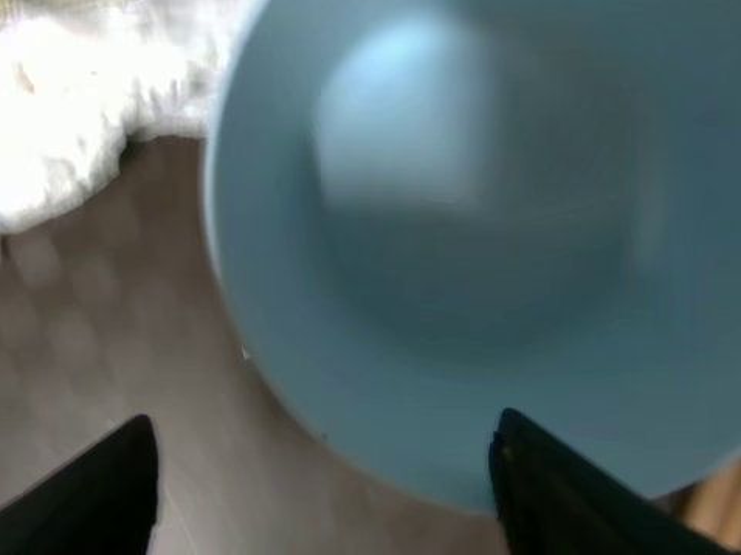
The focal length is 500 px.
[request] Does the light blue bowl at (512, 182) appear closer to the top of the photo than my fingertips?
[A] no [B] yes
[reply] B
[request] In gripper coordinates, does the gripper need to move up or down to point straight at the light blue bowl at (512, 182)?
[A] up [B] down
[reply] A
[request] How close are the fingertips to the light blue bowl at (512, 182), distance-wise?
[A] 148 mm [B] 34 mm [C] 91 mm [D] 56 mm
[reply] C
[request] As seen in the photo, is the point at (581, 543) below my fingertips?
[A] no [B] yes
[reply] B
